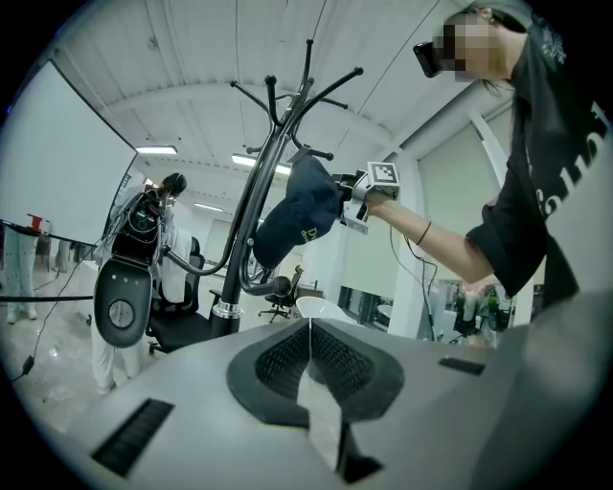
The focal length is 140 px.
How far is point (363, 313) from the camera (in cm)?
214.4
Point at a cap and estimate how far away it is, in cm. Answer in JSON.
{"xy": [296, 216], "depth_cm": 24.4}
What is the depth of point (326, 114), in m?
1.327
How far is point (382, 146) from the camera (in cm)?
175.0
